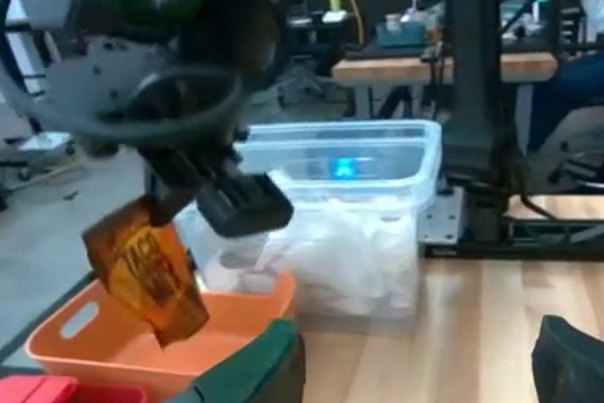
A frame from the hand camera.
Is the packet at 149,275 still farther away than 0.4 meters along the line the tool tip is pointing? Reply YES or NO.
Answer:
NO
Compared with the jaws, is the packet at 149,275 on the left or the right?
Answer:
Left
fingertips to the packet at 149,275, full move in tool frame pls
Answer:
Left: 0.177 meters; down: 0.090 meters; forward: 0.259 meters
